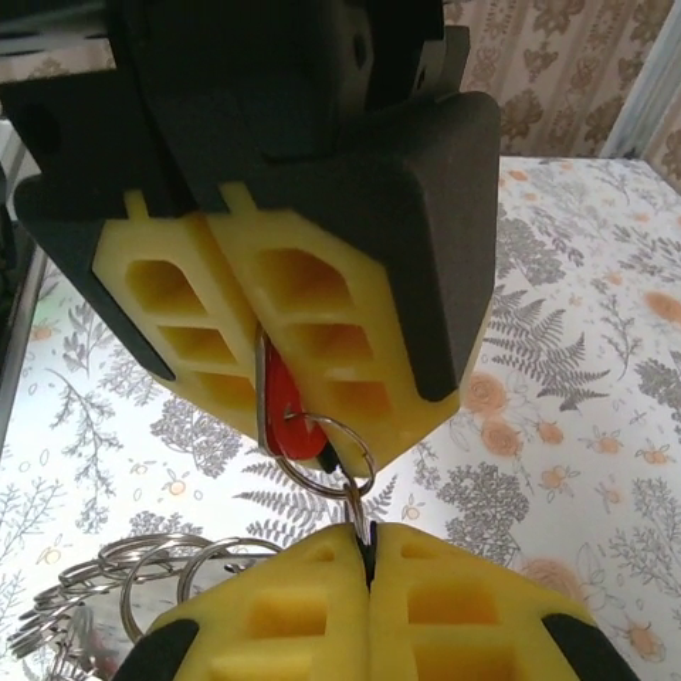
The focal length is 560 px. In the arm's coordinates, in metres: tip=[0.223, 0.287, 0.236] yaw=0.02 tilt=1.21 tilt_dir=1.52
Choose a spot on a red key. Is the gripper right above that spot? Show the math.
Red key: at (280, 405)
Spot straight below the gripper: below the picture
Gap right in the picture ≈ -0.018 m
Gap up in the picture ≈ 0.015 m
Picture right, in the arm's axes = (cos(yaw), sin(yaw)) = (cos(0.02), sin(0.02)) = (1.000, 0.020)
Picture up, in the arm's axes = (-sin(yaw), cos(yaw)) = (-0.020, 1.000)
Move = gap right × picture right + gap up × picture up = -0.018 × (1.000, 0.020) + 0.015 × (-0.020, 1.000) = (-0.018, 0.015) m
New position = tip + move = (0.223, 0.287) + (-0.018, 0.015) = (0.205, 0.302) m
Length of the move = √((-0.018)² + 0.015²) = 0.023 m
Lined up (within 0.02 m)? 0.023 ≥ 0.02, so no
